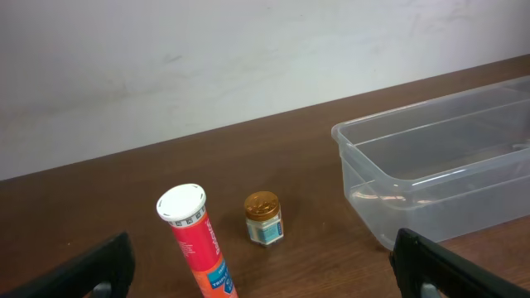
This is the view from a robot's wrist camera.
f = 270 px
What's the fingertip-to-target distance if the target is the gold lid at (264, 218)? The gold lid at (264, 218) is 19.5 centimetres away.
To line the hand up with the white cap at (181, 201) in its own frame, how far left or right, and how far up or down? Shift 5.5 centimetres to the left and 3.7 centimetres down.
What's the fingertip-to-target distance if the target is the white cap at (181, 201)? The white cap at (181, 201) is 9.8 centimetres away.
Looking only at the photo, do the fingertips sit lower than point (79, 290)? No.
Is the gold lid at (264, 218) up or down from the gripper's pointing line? To aim directly at the gold lid at (264, 218), the end effector must shift, in its own frame, down.
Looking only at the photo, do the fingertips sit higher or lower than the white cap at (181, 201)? The fingertips are lower in the photo.
